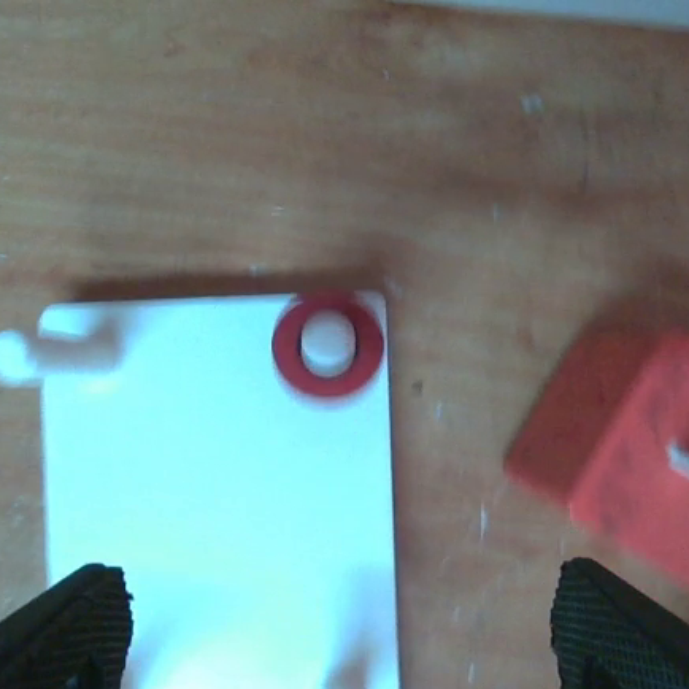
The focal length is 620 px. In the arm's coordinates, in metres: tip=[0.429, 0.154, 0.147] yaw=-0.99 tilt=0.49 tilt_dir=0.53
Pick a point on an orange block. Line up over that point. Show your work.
Orange block: at (670, 451)
Where the gripper would land: (337, 481)
Error right in the image ≈ 0.091 m
Error up in the image ≈ 0.013 m
Image right, in the arm's axes = (cos(yaw), sin(yaw)) = (cos(-0.99), sin(-0.99)) = (0.549, -0.836)
Image up, in the arm's axes = (-sin(yaw), cos(yaw)) = (0.836, 0.549)
Move = error right × image right + error up × image up = 0.091 × (0.549, -0.836) + 0.013 × (0.836, 0.549) = (0.061, -0.069) m
Goal = tip + move = (0.429, 0.154) + (0.061, -0.069) = (0.490, 0.085) m
Length of the move = √(0.061² + (-0.069)²) = 0.092 m
Lined up already (within 0.02 m)? 0.092 ≥ 0.02, so no
